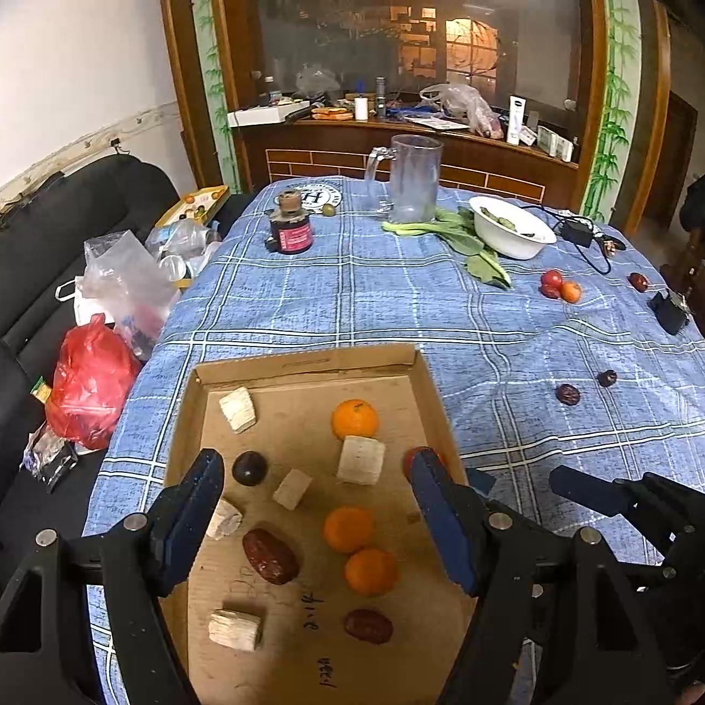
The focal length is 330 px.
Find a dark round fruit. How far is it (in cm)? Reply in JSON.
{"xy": [248, 468], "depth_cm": 23.3}
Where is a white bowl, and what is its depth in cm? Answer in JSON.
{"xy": [519, 245], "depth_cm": 39.8}
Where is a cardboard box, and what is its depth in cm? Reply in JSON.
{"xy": [296, 407], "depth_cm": 29.4}
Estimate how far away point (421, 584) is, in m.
0.187
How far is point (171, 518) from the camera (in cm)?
7.6
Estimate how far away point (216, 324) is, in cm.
36.5
